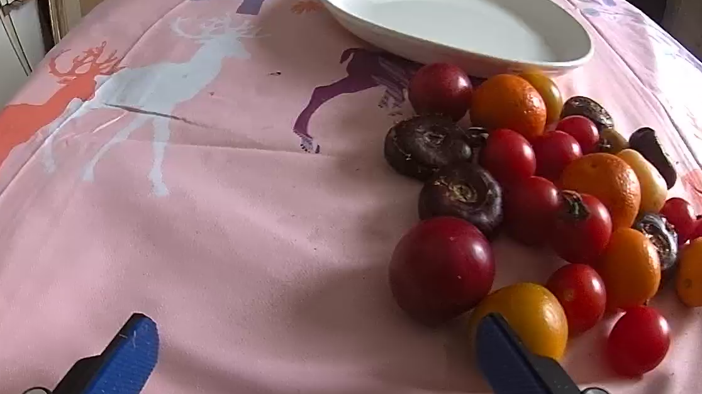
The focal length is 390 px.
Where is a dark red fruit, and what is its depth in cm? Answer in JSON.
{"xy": [441, 268], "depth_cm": 12.7}
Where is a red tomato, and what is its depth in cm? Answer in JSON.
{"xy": [578, 285], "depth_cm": 12.1}
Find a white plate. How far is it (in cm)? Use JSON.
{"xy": [480, 21], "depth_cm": 32.4}
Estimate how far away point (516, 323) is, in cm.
10.9
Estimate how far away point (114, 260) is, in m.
0.163
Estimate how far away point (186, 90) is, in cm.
25.8
